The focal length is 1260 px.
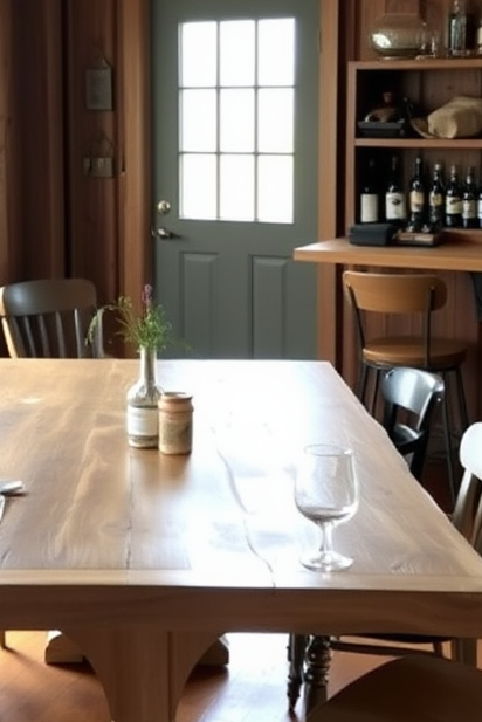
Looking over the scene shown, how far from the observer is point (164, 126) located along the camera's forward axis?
6.16 meters

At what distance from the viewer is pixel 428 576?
2.21 metres

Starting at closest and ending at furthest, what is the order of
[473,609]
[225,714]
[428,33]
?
[473,609], [225,714], [428,33]

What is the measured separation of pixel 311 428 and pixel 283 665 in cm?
91

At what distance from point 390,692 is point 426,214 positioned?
342 centimetres

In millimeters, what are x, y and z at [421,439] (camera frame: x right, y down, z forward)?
(440, 188, 3189)

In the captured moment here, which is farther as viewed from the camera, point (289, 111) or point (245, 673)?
point (289, 111)

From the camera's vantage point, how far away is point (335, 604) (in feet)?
7.04

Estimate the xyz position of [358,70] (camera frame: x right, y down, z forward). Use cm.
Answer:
(52, -129, 557)

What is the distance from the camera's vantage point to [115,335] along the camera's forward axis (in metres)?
6.32

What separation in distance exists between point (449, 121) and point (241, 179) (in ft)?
3.71

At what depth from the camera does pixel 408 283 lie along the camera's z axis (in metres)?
5.00

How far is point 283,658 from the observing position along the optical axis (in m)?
3.77

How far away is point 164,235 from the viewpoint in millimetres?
6246

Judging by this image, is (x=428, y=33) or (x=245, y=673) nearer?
(x=245, y=673)

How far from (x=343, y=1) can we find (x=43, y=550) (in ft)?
13.1

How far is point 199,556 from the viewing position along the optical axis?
2.27 metres

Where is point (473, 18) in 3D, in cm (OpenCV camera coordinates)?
(100, -148, 545)

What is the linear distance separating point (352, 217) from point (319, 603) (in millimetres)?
3725

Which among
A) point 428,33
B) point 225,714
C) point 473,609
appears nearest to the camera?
point 473,609

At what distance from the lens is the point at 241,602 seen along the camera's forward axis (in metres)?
2.15

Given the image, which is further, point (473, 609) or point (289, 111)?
point (289, 111)

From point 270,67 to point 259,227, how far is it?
2.52 ft
